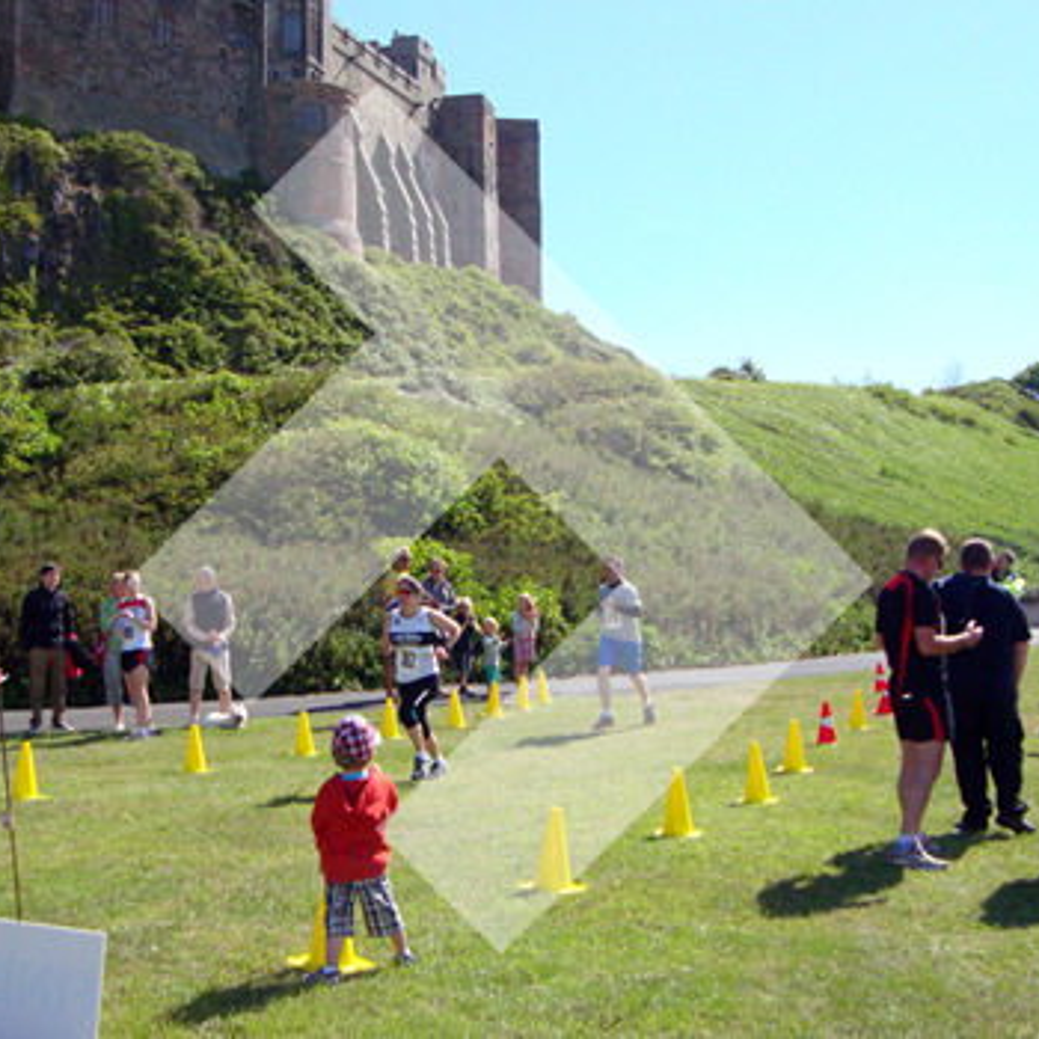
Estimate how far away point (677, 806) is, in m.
6.602
